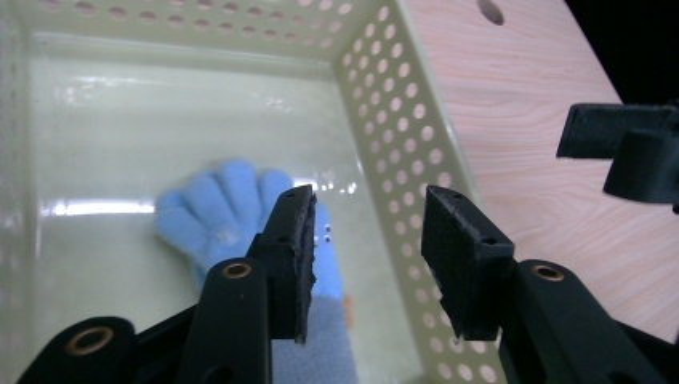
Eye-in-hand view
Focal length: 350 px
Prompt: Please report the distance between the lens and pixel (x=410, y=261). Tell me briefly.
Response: About 23 centimetres from the camera.

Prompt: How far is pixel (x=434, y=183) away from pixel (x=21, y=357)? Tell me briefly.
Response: Estimated: 21 centimetres.

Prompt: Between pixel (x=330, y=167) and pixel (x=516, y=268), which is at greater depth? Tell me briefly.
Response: Looks like pixel (x=330, y=167).

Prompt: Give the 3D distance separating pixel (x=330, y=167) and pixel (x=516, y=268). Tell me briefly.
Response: Around 19 centimetres, point to point.

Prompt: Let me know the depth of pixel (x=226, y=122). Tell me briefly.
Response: Close to 23 centimetres.

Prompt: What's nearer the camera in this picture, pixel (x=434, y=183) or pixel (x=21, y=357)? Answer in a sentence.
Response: The closer one is pixel (x=21, y=357).

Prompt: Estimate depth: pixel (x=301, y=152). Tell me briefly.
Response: Close to 24 centimetres.

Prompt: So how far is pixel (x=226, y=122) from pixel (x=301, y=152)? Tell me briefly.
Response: About 5 centimetres, straight-line.

